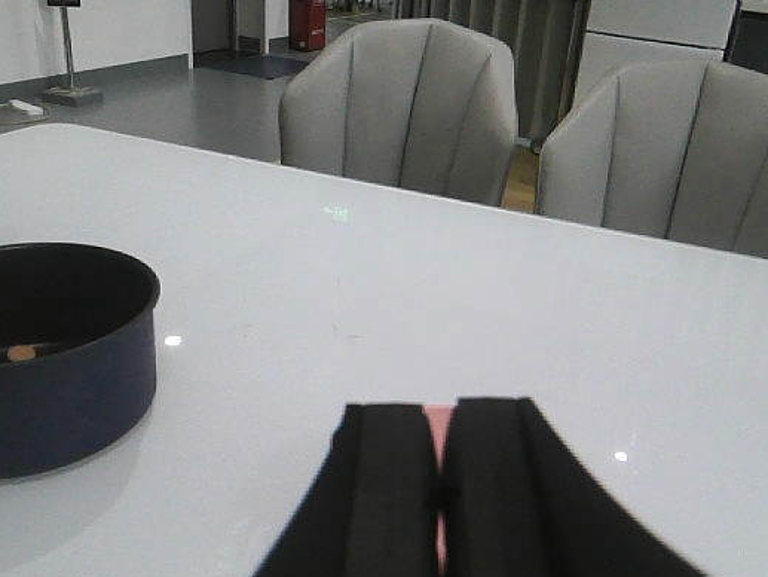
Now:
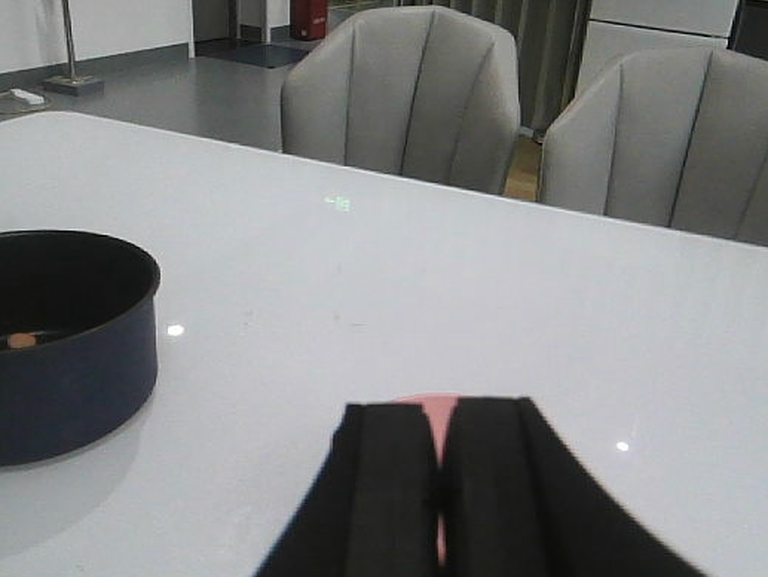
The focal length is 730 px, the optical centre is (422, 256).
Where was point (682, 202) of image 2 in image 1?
[679, 214]
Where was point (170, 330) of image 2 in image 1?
[168, 342]
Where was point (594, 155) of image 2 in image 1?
[592, 166]
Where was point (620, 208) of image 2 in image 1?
[617, 220]
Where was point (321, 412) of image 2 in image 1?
[320, 425]
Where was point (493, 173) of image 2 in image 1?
[491, 184]
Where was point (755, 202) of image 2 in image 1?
[752, 213]
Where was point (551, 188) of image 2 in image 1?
[549, 199]
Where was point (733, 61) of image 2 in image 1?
[728, 73]
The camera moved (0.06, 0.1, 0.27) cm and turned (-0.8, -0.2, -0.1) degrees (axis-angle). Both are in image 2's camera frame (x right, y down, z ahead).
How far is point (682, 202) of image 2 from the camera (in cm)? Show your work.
In image 1: (679, 214)
Lens distortion: small
Without the rotation = (679, 214) rotated by (0.8, 0.2, 0.1) degrees = (682, 204)
Parallax in y = 204 − 202 = 2 px, too small to triangulate
Estimated depth ≈ 130.5 cm
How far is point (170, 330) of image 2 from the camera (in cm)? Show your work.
In image 1: (168, 342)
Lens distortion: small
Without the rotation = (168, 342) rotated by (0.8, 0.2, 0.1) degrees = (171, 331)
Parallax in x = 171 − 170 = 1 px, too small to triangulate
Estimated depth ≈ 59.1 cm
